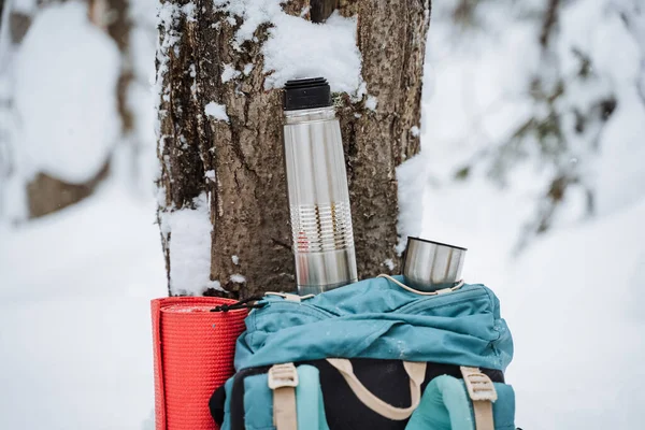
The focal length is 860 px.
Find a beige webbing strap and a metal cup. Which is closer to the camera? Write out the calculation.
Beige webbing strap: pixel (376, 402), depth ~ 101.7 cm
Metal cup: pixel (432, 264), depth ~ 113.2 cm
Comparison: 101.7 < 113.2
Closer to the camera: beige webbing strap
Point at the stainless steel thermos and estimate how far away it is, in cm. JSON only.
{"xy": [317, 189], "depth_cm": 116.2}
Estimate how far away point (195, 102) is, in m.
1.267
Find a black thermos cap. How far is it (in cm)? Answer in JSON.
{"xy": [306, 94], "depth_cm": 113.8}
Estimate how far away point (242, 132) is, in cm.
124.1
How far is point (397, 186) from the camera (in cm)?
130.4
